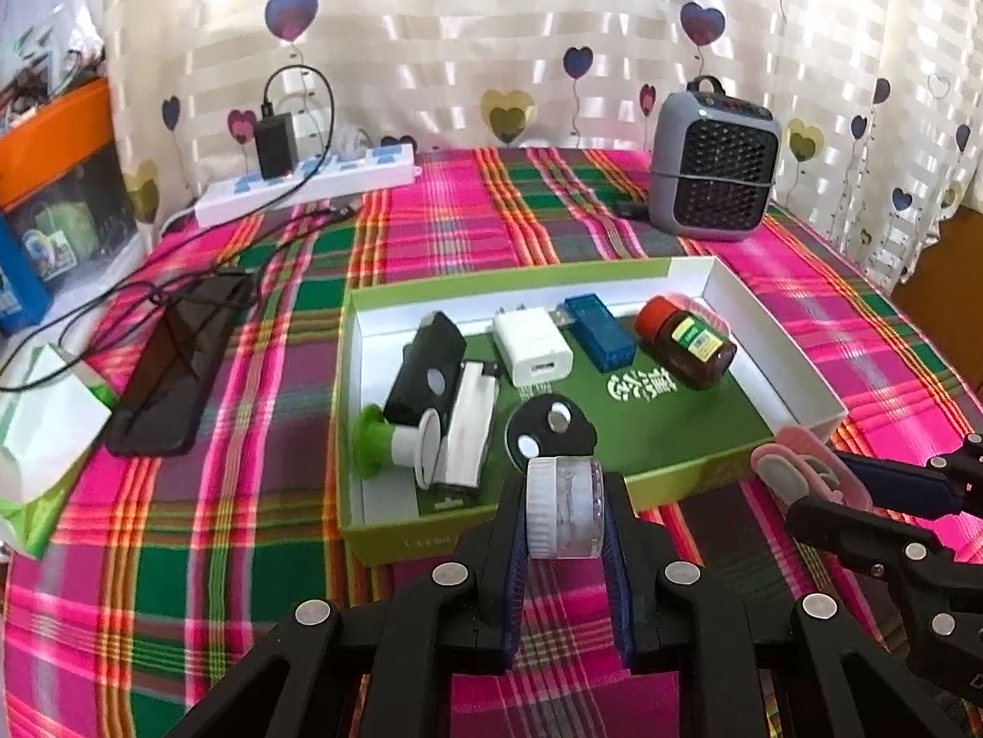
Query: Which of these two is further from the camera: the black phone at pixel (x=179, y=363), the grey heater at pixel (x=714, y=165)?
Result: The grey heater
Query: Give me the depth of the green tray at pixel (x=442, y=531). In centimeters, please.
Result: ~15.2 cm
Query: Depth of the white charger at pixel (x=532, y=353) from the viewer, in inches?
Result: ~8.9 in
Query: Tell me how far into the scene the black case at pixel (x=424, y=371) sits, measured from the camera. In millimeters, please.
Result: ~204 mm
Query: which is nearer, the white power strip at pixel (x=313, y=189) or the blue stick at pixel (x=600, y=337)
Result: The blue stick
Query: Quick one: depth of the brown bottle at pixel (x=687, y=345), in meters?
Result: ~0.235 m
